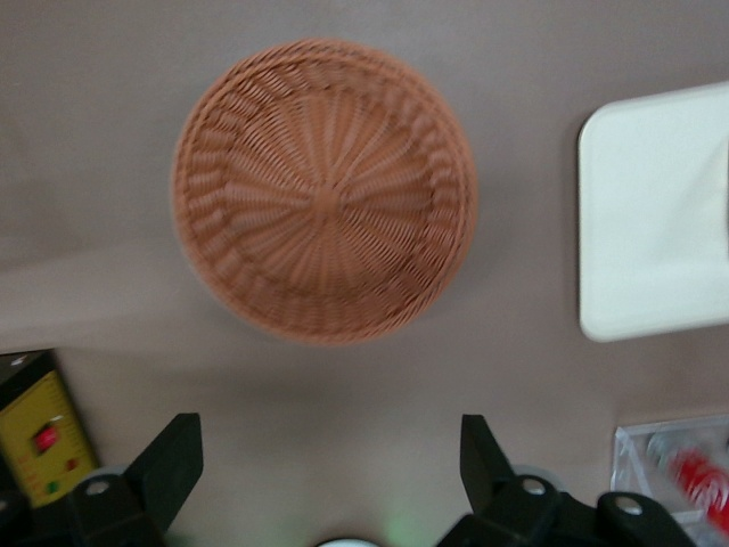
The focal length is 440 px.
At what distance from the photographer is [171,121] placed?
17.64 inches

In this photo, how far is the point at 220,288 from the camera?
0.456 metres

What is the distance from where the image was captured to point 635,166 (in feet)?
1.530

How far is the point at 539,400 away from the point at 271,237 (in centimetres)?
39.3

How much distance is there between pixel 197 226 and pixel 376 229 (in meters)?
0.184

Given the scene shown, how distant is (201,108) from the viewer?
388 mm

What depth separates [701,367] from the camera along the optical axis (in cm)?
55.3

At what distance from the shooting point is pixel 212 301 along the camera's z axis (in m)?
0.516

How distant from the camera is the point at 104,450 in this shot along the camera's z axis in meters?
0.588

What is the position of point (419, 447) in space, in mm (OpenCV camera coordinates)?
(70, 225, 592)

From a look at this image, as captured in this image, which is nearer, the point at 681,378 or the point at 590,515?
the point at 590,515

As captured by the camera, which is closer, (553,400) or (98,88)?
(98,88)

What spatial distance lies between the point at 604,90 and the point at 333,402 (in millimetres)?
466

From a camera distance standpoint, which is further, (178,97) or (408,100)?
(178,97)

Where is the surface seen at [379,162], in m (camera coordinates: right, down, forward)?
(0.012, -0.120, 0.451)

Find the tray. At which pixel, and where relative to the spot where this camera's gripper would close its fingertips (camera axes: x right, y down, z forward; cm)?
(655, 217), offset (33.1, -12.1, 32.2)

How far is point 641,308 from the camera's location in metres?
0.523

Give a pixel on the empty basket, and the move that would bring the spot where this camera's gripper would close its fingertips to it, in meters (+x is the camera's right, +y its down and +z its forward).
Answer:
(325, 188), offset (-0.032, -0.147, 0.297)

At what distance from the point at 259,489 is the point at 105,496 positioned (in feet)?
1.891
